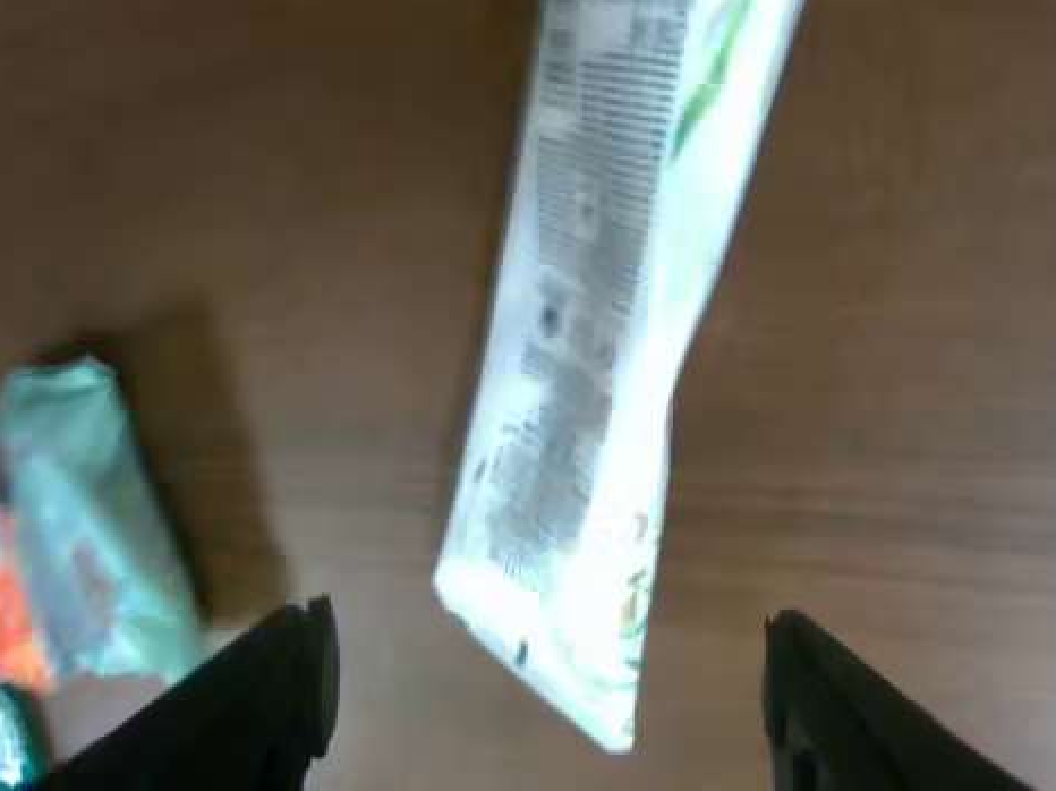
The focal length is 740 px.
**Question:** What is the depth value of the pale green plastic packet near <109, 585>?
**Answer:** Somewhere near 24.6 cm.

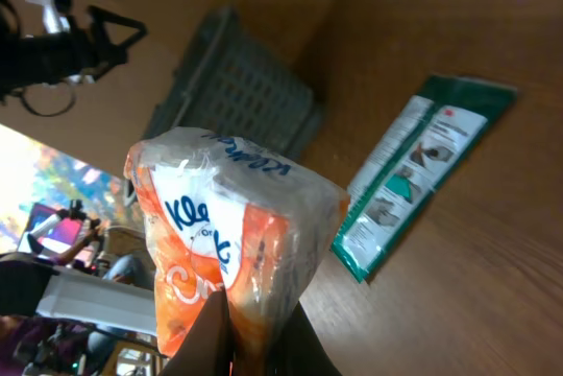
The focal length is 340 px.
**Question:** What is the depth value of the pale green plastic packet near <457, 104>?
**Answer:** Somewhere near 45.7 cm.

